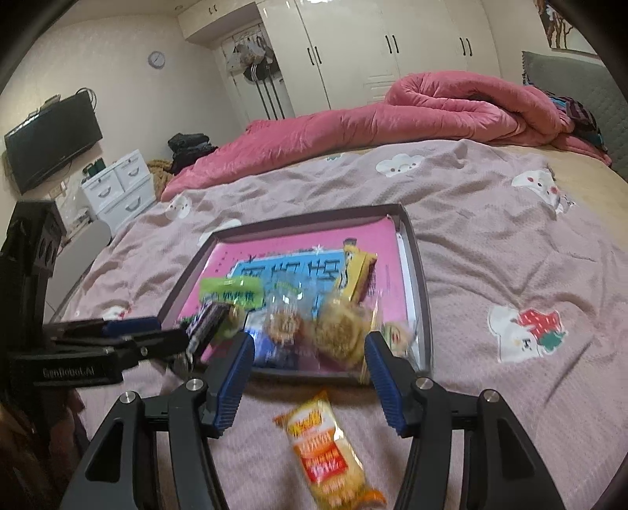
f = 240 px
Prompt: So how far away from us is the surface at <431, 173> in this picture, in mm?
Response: 366 millimeters

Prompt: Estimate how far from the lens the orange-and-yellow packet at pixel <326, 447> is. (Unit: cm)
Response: 13 centimeters

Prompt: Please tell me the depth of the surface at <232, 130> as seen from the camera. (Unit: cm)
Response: 276 centimeters

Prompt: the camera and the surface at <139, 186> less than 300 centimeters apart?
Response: Yes

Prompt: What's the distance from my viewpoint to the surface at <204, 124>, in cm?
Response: 223 centimeters

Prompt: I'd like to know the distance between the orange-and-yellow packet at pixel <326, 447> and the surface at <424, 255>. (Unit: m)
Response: 0.22 meters

